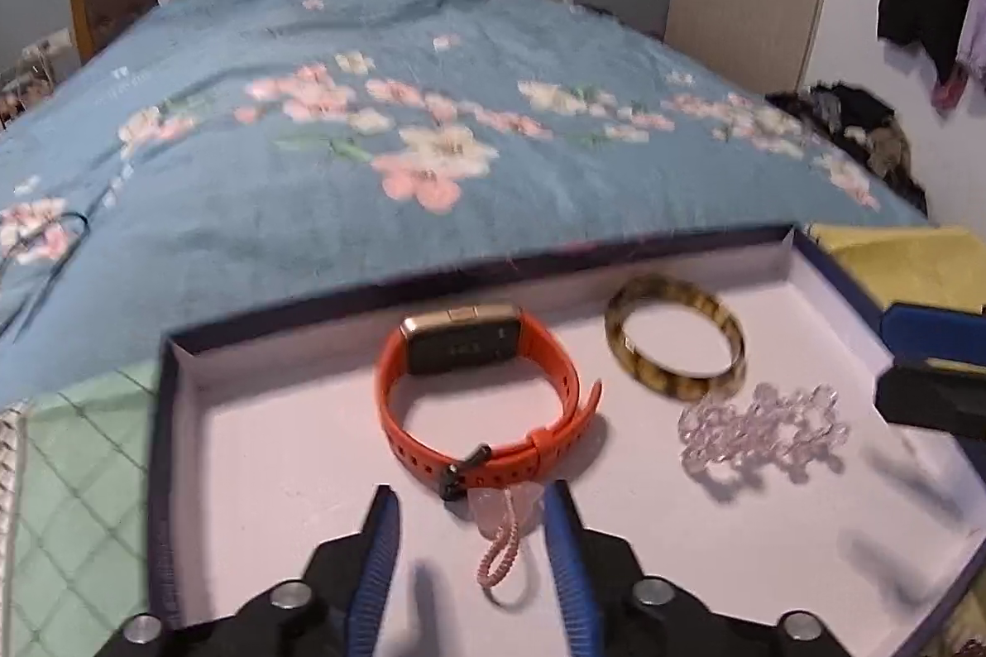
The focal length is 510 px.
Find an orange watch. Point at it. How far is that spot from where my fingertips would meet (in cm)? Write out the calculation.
Where the fingertips would meet: pixel (469, 501), depth ≈ 13.1 cm
Orange watch: pixel (471, 337), depth ≈ 17.1 cm
Ahead = object depth - fingertip depth = 17.1 - 13.1 = 4.0 cm
Right of the fingertips ≈ 0.1 cm
Down from the fingertips ≈ -4.5 cm
Straight-line distance = √(ahead² + right² + down²) = √(4.0² + 0.1² + (-4.5)²) = 6.0 cm
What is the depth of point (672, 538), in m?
0.144
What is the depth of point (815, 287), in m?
0.219
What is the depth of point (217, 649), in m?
0.064
